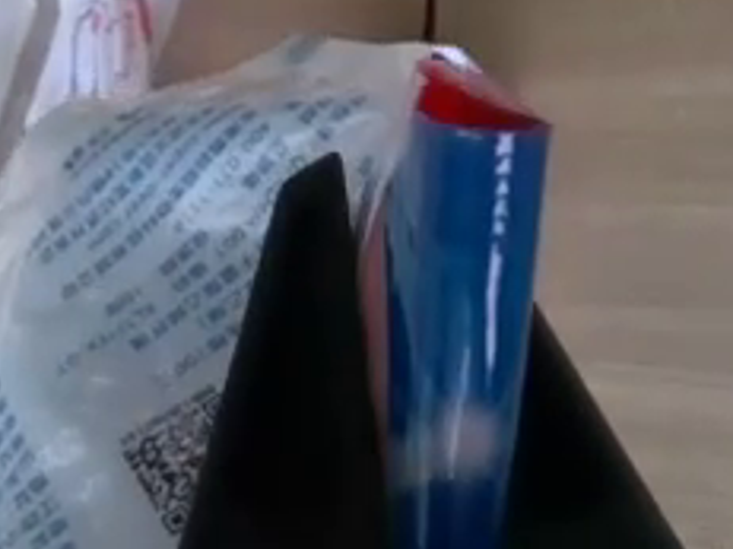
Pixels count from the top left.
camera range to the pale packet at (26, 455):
12 centimeters.
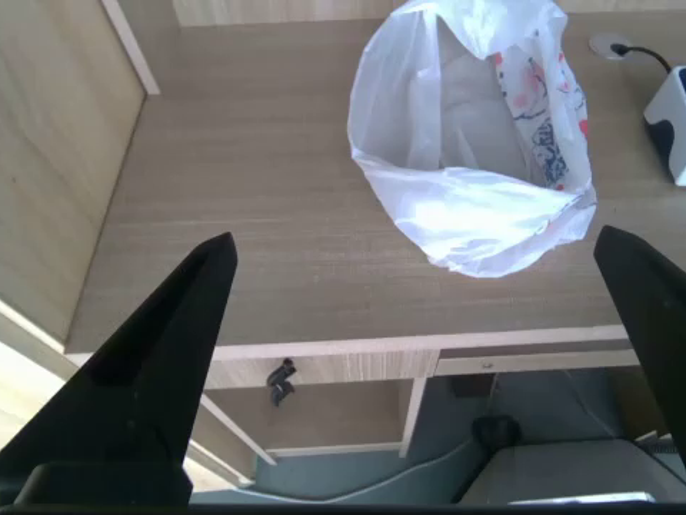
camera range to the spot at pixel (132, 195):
49 centimeters.
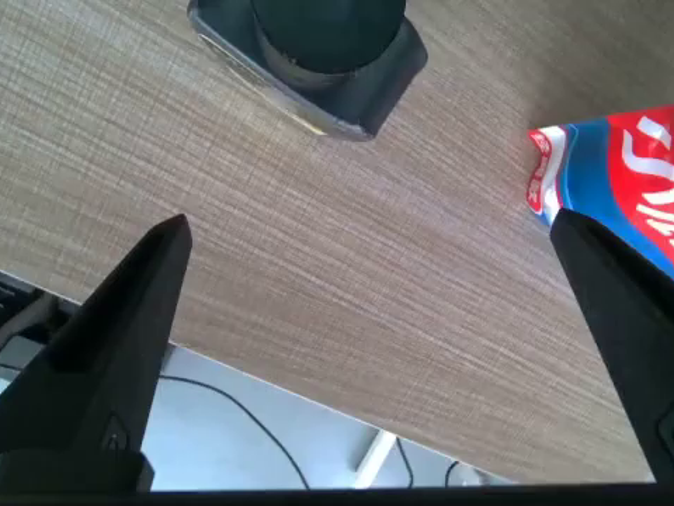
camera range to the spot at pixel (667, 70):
25 centimeters.
